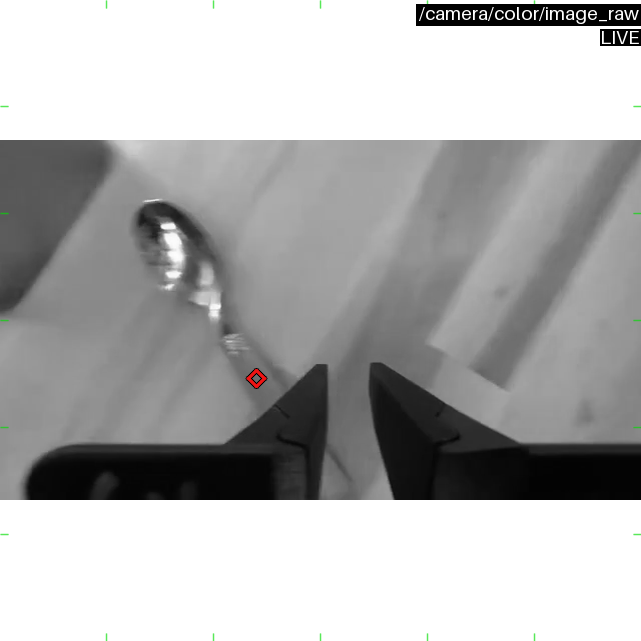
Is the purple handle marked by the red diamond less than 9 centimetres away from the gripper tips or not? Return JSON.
{"result": true}

